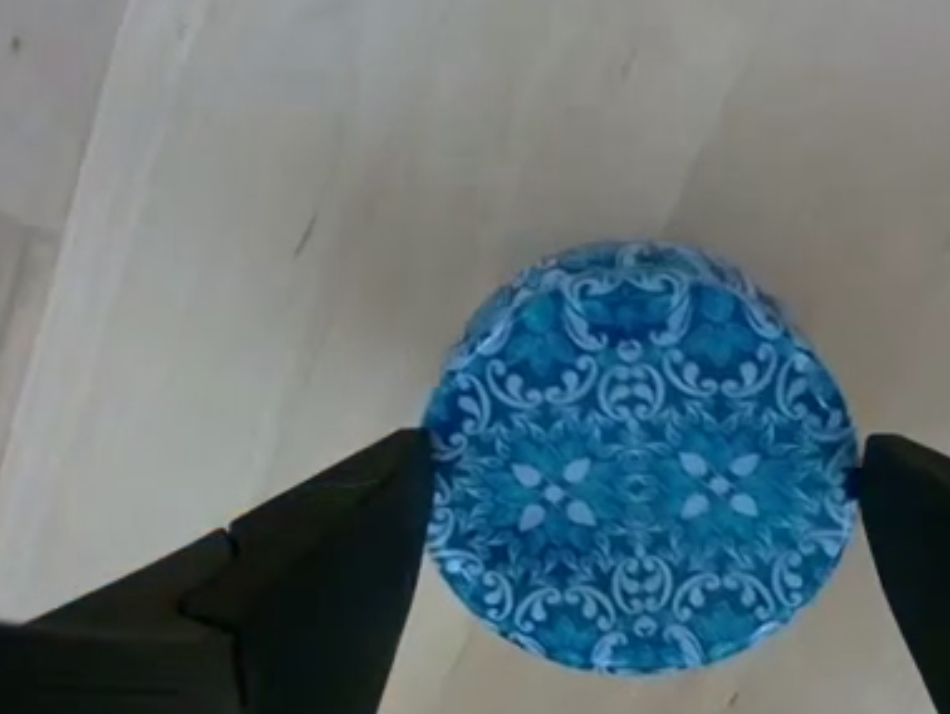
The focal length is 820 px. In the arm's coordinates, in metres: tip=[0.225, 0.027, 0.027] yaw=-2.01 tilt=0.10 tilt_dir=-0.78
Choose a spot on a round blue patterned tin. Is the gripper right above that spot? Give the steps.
Round blue patterned tin: pixel (642, 428)
Spot straight below the gripper: (641, 458)
Offset right in the picture ≈ 0.000 m
Offset up in the picture ≈ 0.004 m
Picture right, in the arm's axes = (cos(yaw), sin(yaw)) = (cos(-2.01), sin(-2.01)) = (-0.425, -0.905)
Picture up, in the arm's axes = (-sin(yaw), cos(yaw)) = (0.905, -0.425)
Move = offset right × picture right + offset up × picture up = 0.000 × (-0.425, -0.905) + 0.004 × (0.905, -0.425) = (0.004, -0.002) m
Goal = tip + move = (0.225, 0.027) + (0.004, -0.002) = (0.229, 0.025) m
Length of the move = √(0.004² + (-0.002)²) = 0.004 m
Lined up (within 0.02 m)? 0.004 < 0.02, so yes
